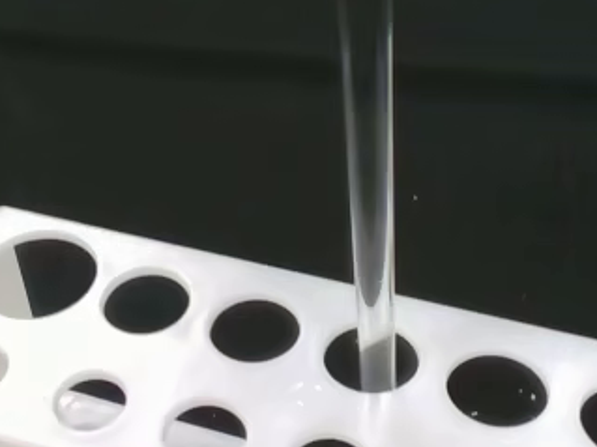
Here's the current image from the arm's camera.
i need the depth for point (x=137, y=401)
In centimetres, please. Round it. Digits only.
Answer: 26
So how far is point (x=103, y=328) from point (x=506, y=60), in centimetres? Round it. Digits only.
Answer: 28
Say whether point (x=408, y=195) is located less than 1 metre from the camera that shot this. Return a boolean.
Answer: true
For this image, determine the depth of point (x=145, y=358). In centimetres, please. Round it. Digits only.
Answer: 27
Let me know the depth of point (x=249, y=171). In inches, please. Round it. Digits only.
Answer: 18
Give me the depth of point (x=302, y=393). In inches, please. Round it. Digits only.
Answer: 10
